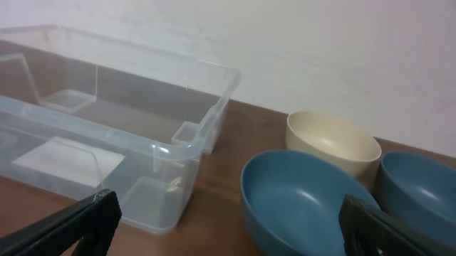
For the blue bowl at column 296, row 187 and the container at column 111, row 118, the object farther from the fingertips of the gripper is the container.
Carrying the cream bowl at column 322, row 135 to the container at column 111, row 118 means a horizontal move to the left in the frame.
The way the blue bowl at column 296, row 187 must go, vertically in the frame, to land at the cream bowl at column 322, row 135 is up.
